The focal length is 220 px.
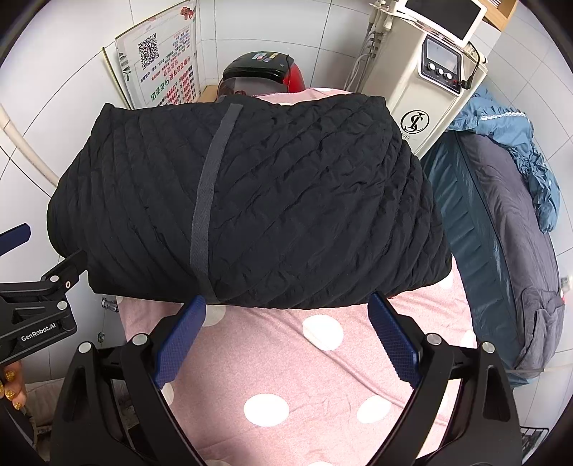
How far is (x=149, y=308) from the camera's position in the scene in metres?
0.255

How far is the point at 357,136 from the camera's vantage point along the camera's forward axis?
0.204m

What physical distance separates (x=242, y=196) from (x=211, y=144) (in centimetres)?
6.6

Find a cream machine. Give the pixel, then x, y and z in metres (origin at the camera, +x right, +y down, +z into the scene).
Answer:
(425,90), at (0.488, -0.503, 0.509)

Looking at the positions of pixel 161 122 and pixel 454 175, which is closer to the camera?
pixel 161 122

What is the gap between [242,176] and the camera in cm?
18.8

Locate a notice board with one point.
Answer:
(160, 68)

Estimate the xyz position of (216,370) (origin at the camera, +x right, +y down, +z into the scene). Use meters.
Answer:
(-0.094, 0.188, 0.256)

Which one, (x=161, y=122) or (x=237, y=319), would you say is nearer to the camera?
(x=161, y=122)

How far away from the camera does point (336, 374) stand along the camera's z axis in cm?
27.5

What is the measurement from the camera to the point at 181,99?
2.154ft

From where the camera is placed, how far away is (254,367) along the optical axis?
0.264m

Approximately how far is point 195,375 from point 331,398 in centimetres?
20.3

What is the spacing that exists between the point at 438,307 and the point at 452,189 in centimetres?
83.3

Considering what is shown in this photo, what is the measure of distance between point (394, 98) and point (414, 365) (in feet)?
2.655

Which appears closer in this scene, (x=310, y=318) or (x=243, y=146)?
(x=243, y=146)

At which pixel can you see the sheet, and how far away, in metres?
[286,376], 0.265 metres

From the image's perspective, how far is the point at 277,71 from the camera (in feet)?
2.222

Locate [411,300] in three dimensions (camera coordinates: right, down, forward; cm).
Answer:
(23.3, 11.7, 34.0)

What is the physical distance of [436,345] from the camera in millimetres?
64
